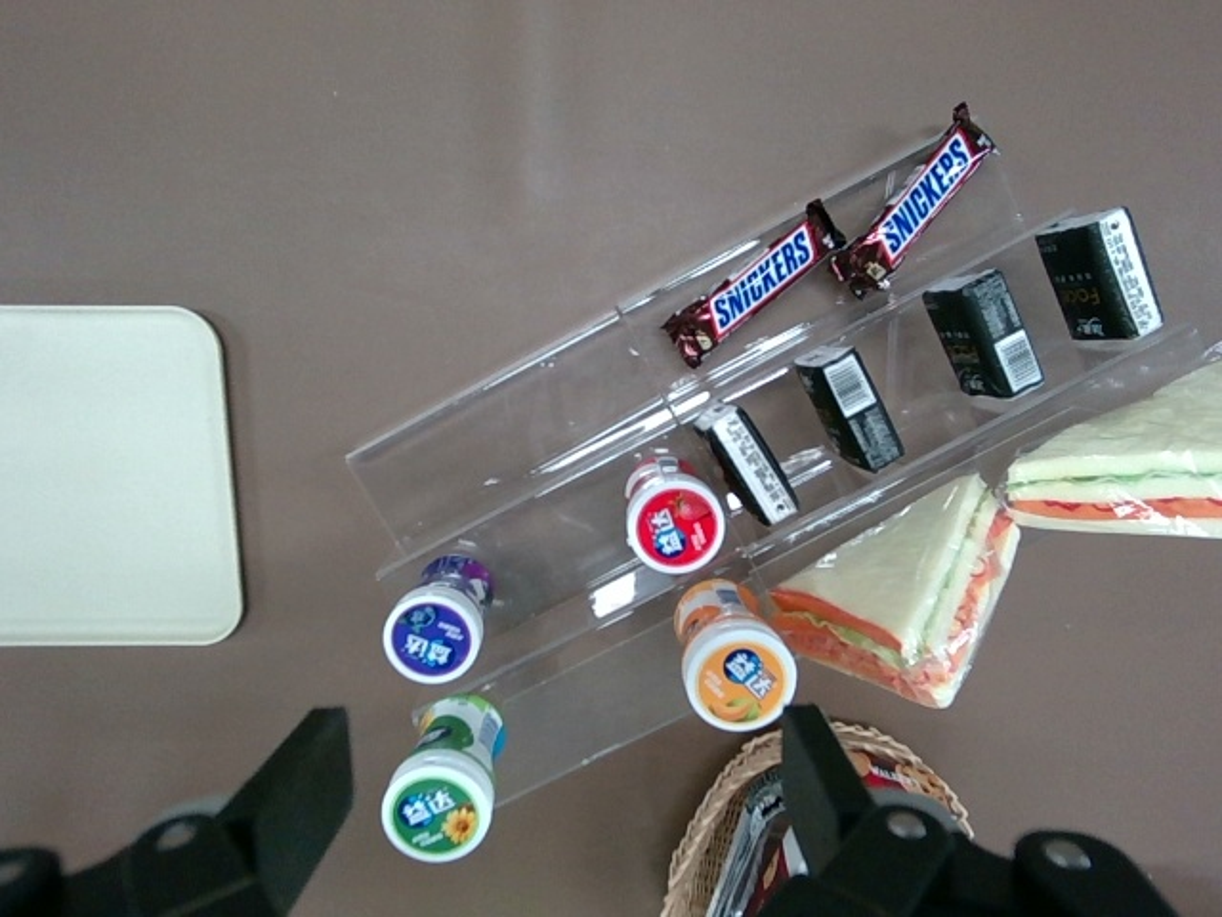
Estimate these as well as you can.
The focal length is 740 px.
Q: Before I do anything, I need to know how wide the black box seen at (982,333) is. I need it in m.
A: 0.047 m.
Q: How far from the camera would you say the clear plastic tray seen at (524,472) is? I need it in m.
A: 0.572 m.
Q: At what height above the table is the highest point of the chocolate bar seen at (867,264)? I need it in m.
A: 0.046 m.
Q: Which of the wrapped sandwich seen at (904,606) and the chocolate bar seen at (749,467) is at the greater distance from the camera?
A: The chocolate bar.
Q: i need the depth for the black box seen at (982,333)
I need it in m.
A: 0.426 m.
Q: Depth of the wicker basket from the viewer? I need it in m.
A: 0.577 m.
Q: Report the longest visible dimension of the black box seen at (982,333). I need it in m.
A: 0.078 m.
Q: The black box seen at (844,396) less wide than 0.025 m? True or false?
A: False.
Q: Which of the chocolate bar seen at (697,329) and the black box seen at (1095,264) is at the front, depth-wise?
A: The black box.
